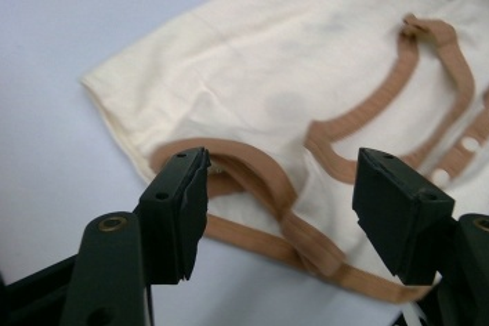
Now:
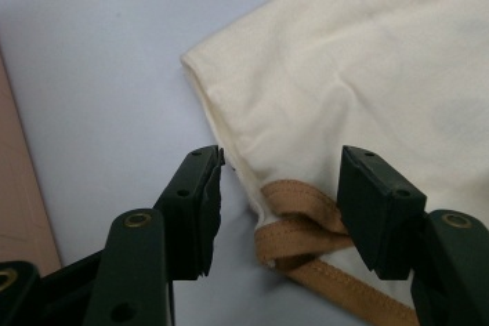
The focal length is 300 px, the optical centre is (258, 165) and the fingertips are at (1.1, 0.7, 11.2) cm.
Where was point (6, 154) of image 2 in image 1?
out of view
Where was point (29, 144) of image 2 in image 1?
out of view
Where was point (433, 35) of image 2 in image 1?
[265, 52]
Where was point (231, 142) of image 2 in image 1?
[126, 139]
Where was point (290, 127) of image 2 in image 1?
[170, 123]
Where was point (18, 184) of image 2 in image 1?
out of view
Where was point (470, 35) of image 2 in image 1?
[288, 51]
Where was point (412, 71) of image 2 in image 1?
[252, 76]
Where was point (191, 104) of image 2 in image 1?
[91, 114]
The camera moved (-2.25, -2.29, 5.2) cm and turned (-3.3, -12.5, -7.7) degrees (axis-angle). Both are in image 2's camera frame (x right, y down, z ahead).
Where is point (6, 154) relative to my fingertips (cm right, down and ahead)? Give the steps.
Match in image 1: out of view, so can't triangulate
Estimated depth ≈ 12.1 cm
Right of the camera = (x - centre x) × depth / focal length = (6 - 258) × 12.1 / 300 = -10.2 cm
Down from the camera = (y - centre y) × depth / focal length = (154 - 165) × 12.1 / 300 = -0.4 cm
From the fingertips = (right, down, depth) - fingertips = (-10.2, -0.4, 12.1) - (1.1, 0.7, 11.2) = (-11.3, -1.1, 0.9) cm
If I closed now, would that point be between the fingertips? no
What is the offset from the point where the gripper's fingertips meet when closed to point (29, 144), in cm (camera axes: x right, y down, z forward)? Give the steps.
Match in image 1: out of view, so can't triangulate
Estimated depth ≈ 14.3 cm
Right of the camera = (x - centre x) × depth / focal length = (29 - 258) × 14.3 / 300 = -10.9 cm
Down from the camera = (y - centre y) × depth / focal length = (144 - 165) × 14.3 / 300 = -1.0 cm
From the fingertips = (right, down, depth) - fingertips = (-10.9, -1.0, 14.3) - (1.1, 0.7, 11.2) = (-12.0, -1.7, 3.1) cm
If I closed now, would that point be between the fingertips? no
